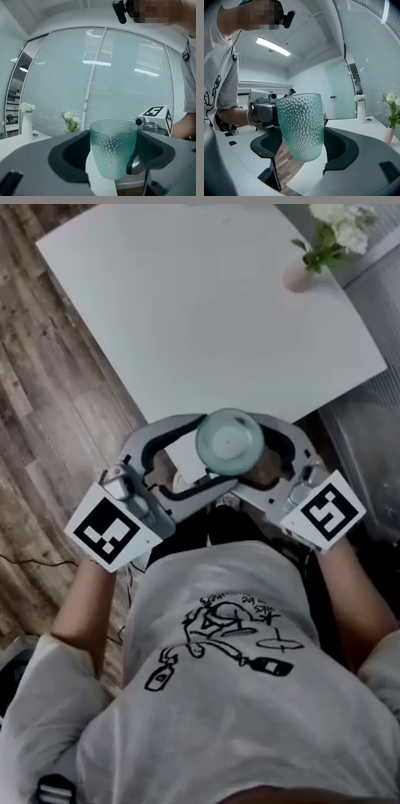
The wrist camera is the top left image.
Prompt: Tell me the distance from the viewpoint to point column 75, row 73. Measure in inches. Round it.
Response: 31 inches

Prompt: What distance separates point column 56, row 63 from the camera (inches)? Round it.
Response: 33 inches

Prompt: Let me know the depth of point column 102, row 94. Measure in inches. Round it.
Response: 28 inches

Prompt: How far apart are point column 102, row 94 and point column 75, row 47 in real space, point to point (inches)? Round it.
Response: 29 inches

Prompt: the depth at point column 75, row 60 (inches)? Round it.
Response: 32 inches

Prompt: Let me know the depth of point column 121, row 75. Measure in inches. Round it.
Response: 28 inches

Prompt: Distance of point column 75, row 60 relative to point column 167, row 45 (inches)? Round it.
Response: 63 inches

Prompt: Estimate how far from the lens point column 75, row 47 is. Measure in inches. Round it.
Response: 33 inches

